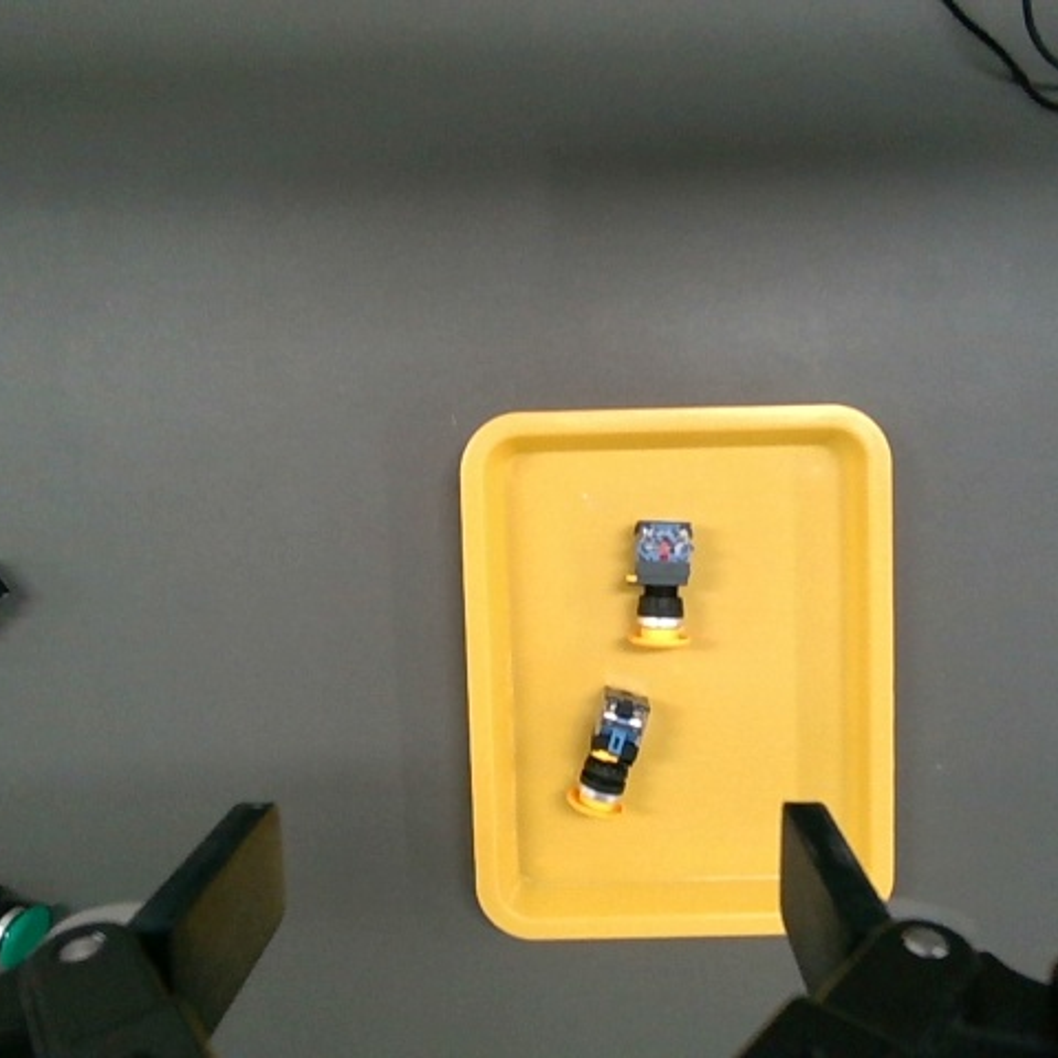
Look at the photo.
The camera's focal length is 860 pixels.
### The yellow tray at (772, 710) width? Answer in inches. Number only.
10.5

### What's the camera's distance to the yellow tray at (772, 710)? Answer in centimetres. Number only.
56.3

